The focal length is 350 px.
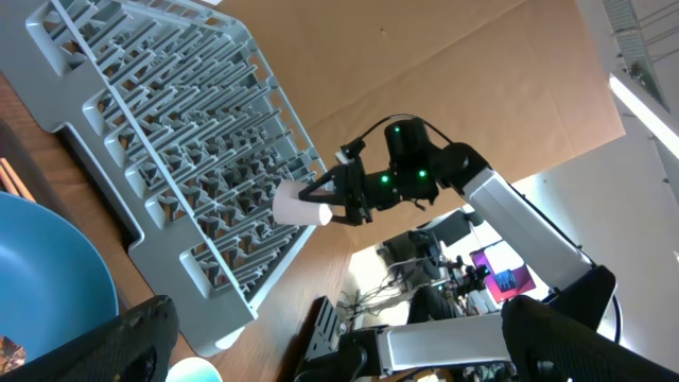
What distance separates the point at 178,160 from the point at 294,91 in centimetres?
52.6

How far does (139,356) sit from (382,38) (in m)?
0.93

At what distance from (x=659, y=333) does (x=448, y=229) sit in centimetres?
229.4

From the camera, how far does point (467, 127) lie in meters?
0.91

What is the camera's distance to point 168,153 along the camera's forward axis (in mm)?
518

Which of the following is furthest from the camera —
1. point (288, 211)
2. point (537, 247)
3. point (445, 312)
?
point (445, 312)

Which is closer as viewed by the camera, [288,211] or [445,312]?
[288,211]

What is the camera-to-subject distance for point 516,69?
0.85 meters

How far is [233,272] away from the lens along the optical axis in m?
0.51

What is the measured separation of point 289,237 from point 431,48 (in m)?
0.59

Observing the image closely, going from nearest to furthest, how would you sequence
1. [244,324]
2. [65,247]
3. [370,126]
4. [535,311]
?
1. [535,311]
2. [65,247]
3. [244,324]
4. [370,126]

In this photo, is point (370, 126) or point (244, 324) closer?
point (244, 324)

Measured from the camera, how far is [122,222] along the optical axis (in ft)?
1.33

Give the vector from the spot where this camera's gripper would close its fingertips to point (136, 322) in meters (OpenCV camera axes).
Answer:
(-0.045, -0.004, -0.018)

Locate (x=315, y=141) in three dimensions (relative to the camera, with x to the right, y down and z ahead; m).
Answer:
(-0.077, -0.145, 1.006)

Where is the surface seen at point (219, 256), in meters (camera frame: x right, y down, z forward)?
(-0.138, 0.073, 0.387)

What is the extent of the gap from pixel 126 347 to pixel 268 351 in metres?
0.52

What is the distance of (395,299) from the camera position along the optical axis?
312.4 cm

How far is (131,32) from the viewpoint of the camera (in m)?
0.53

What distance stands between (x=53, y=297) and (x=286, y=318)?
37.3 cm

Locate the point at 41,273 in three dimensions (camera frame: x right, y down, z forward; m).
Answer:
(-0.268, 0.073, 0.304)

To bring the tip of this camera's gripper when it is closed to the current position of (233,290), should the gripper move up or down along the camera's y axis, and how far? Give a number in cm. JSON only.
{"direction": "down", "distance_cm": 7.8}

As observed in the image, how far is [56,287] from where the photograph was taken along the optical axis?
308mm

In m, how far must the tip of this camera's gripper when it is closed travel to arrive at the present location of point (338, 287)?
0.79

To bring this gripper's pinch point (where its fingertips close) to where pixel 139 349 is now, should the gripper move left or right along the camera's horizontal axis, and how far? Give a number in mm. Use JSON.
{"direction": "left", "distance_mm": 45}

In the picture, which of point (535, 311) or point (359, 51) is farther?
point (359, 51)

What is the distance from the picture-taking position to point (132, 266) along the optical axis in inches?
15.64
